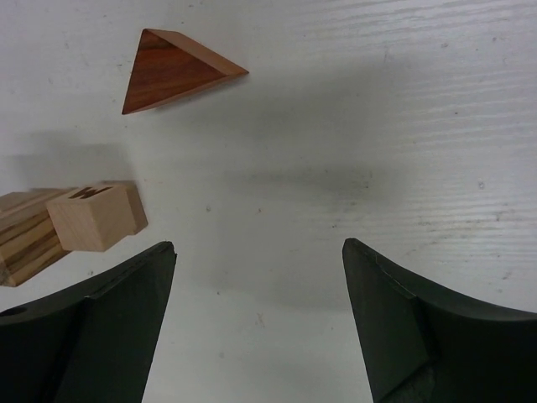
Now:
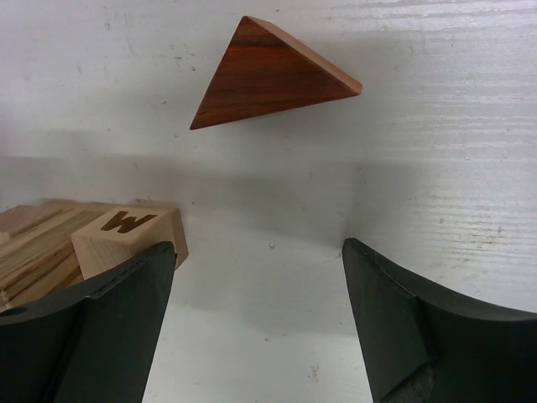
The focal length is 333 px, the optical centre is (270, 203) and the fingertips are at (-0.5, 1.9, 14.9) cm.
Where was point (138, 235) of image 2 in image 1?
[95, 199]
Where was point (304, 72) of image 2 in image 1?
[188, 63]
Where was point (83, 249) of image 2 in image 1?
[55, 213]
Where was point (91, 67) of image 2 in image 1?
[58, 78]
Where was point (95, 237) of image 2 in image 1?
[62, 202]
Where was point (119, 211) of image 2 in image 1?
[85, 187]
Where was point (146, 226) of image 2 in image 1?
[103, 193]
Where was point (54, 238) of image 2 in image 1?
[34, 207]
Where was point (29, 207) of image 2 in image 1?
[21, 193]
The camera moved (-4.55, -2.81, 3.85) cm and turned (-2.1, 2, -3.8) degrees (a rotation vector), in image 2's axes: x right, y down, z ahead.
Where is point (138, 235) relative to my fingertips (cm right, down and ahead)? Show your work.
Match in image 1: (95, 199)
Lens distortion: small
With the camera's turn undone = (95, 199) rotated by (2.1, -2, 3.8) degrees = (81, 174)
Disparity in y = 174 - 235 = -61 px
Pixels from centre = 174 - 203 = -29 px
Depth = (focal length × move down - pixels from centre × move ahead) / disparity = (333 × (-2.81) - (-29) × 3.85) / (-61) = (-935.73 - (-111.65)) / (-61) = -824.08 / (-61) = 13.5 cm
Right of the camera = (x - centre x) × depth / focal length = (138 - 270) × 13.5 / 333 = -5.4 cm
Down from the camera = (y - centre y) × depth / focal length = (235 - 203) × 13.5 / 333 = 1.3 cm
Offset = (right, down, depth) - fingertips = (-5.4, 1.3, 13.5) - (-0.5, 1.9, 14.9) = (-4.9, -0.6, -1.4) cm
Between the fingers? maybe
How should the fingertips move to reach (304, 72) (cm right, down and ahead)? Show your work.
Match in image 1: (188, 63)
Lens distortion: small
With the camera's turn undone = (188, 63) rotated by (2.1, -2, 3.8) degrees = (184, 41)
Disparity in x = 184 - 304 = -120 px
Pixels from centre = 184 - 270 = -86 px
Depth = (focal length × move right - pixels from centre × move ahead) / disparity = (333 × (-4.55) - (-86) × 3.85) / (-120) = (-1515.15 - (-331.1)) / (-120) = -1184.05 / (-120) = 9.9 cm
Right of the camera = (x - centre x) × depth / focal length = (304 - 270) × 9.9 / 333 = 1.0 cm
Down from the camera = (y - centre y) × depth / focal length = (72 - 203) × 9.9 / 333 = -3.9 cm
Offset = (right, down, depth) - fingertips = (1.0, -3.9, 9.9) - (-0.5, 1.9, 14.9) = (1.5, -5.8, -5.0) cm
Between the fingers? no
